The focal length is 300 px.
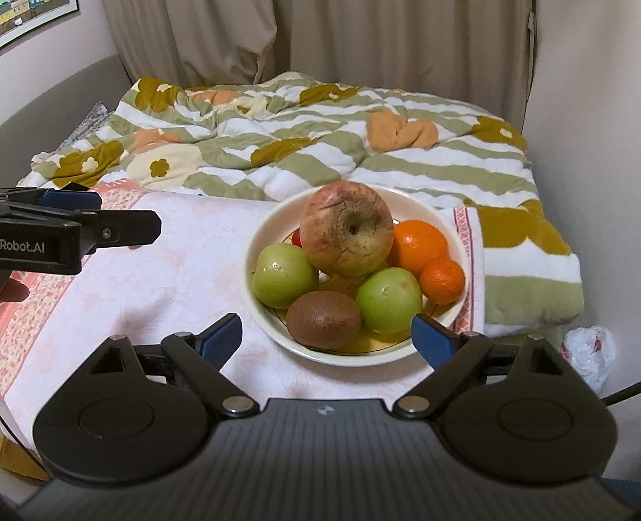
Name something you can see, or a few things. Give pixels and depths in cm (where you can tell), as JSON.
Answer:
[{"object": "cream bowl", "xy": [257, 241]}, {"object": "pink-and-white cloth", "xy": [160, 281], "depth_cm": 29.1}, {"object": "white plastic bag", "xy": [589, 353]}, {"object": "large blotchy apple", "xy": [347, 229], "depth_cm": 20.4}, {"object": "kiwi", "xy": [323, 320], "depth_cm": 19.0}, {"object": "mandarin", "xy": [442, 279], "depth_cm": 20.9}]

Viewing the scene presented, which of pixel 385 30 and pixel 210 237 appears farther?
pixel 385 30

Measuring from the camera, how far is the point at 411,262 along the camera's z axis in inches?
9.44

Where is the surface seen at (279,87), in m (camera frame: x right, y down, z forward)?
(-0.188, -0.672, 1.108)

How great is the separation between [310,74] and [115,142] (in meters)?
0.93

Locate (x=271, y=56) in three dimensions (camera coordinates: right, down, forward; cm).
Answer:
(-24.4, -87.6, 114.1)

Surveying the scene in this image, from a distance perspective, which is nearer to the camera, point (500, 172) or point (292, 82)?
point (500, 172)

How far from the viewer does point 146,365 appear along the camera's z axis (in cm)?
7.8

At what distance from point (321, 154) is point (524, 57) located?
3.127 ft

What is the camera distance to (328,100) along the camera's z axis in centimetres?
103.8

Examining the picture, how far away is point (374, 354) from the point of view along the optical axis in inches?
7.74

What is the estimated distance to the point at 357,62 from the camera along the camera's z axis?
117.4 centimetres

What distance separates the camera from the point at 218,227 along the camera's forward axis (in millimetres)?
340

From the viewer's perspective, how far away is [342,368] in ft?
0.72

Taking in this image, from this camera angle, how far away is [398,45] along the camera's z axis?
41.12 inches

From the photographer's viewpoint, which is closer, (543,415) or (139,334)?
(543,415)

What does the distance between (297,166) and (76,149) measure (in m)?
1.00

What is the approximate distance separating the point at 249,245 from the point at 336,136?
1.839 ft
